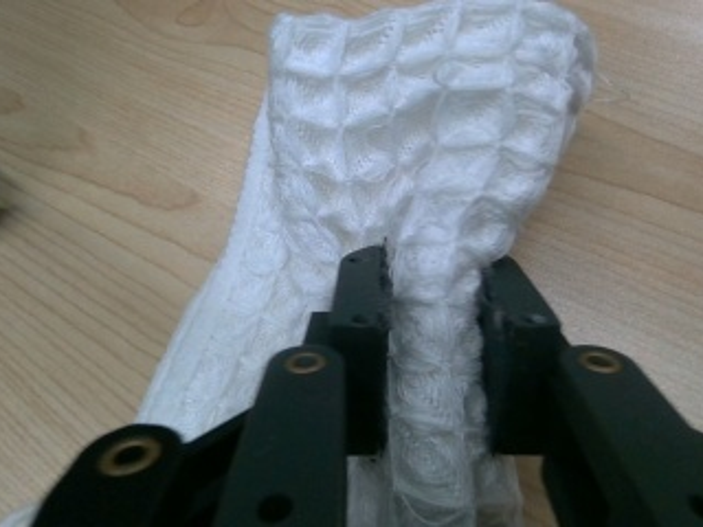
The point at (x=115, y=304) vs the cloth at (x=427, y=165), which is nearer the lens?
the cloth at (x=427, y=165)

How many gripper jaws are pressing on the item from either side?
Two jaws

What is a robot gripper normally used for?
Grasping and holding objects

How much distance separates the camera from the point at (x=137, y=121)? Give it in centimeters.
15.7 centimetres

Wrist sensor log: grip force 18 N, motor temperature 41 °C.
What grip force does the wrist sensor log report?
The reported grip force is 18 N.

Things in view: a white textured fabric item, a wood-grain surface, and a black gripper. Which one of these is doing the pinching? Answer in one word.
Gripper

